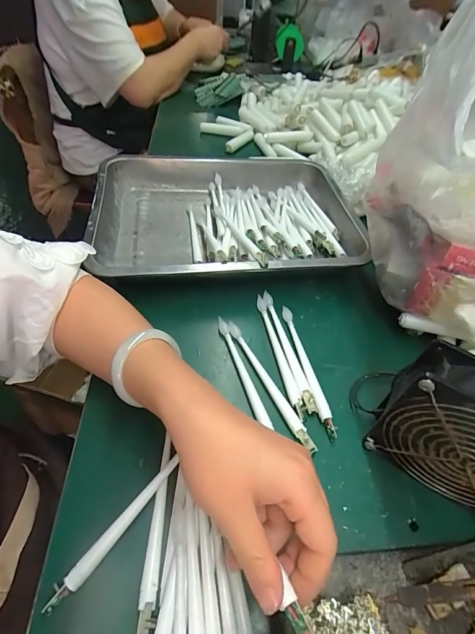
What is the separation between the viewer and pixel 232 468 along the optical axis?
19.4 centimetres

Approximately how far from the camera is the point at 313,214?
508 mm

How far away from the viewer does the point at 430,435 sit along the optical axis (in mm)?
254

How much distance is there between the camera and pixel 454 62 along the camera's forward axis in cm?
19.4

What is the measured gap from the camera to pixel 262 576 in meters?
0.187

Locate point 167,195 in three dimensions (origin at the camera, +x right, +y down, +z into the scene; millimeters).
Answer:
(-105, -184, 526)

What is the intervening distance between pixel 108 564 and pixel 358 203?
20.86 inches

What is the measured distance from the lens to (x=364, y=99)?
0.625 m

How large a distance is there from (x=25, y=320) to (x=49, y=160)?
889 mm

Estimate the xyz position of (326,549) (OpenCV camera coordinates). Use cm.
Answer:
(4.8, 12.6, 18.8)

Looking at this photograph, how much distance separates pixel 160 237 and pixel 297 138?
0.352m

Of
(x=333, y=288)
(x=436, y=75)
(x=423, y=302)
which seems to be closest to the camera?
(x=436, y=75)

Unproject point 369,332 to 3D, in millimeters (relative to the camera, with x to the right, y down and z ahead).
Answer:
(152, 18, 400)

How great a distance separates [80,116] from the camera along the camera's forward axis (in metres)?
0.832

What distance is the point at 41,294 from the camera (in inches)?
10.55

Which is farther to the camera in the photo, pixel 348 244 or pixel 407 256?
pixel 348 244

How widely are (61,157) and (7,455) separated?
85.1cm

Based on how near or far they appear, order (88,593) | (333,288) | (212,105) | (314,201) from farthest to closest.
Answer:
(212,105) > (314,201) > (333,288) > (88,593)

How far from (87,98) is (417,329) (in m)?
0.834

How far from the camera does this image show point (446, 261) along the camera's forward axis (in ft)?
1.032

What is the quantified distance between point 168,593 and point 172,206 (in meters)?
0.450

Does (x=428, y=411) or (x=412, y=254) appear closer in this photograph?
(x=428, y=411)

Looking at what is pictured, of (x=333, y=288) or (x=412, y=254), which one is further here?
(x=333, y=288)
